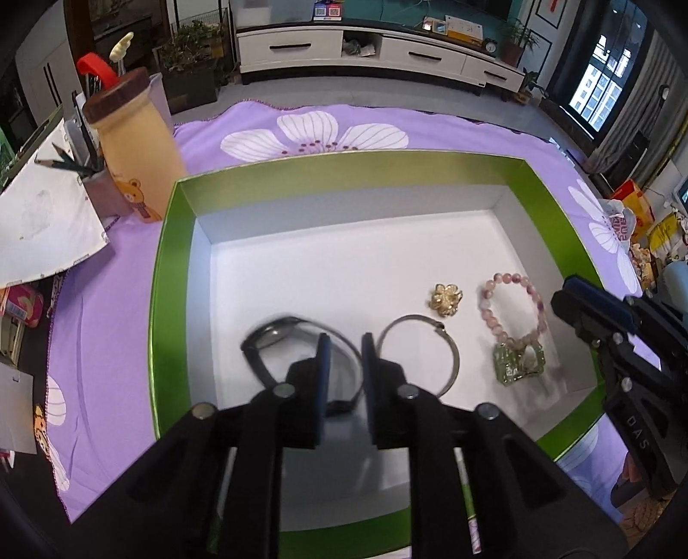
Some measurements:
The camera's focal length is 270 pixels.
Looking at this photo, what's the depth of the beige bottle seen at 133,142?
5.4 inches
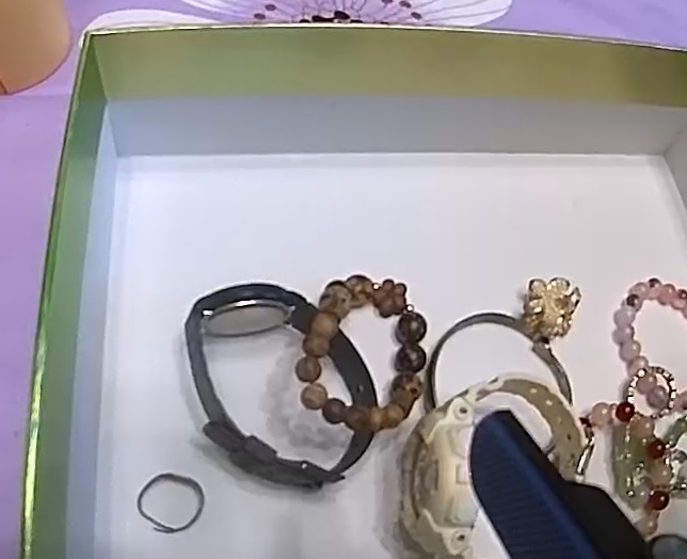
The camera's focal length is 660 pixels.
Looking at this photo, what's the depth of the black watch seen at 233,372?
9.0 inches
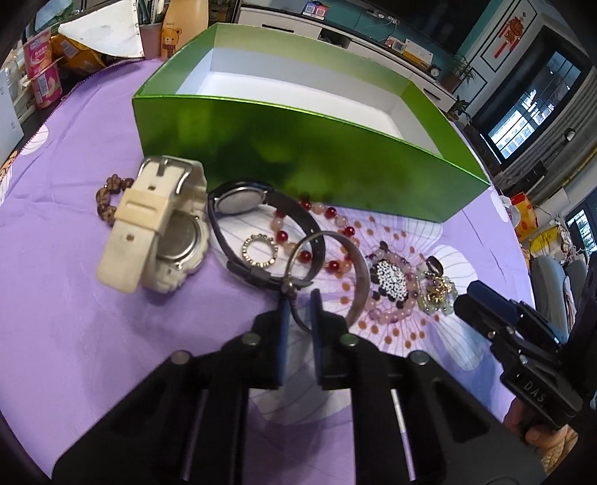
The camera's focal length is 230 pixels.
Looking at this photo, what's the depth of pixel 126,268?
2.4 inches
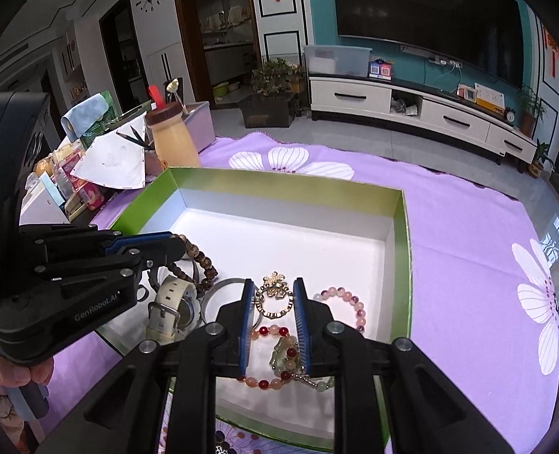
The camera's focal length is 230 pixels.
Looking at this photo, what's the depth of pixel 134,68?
99.2 inches
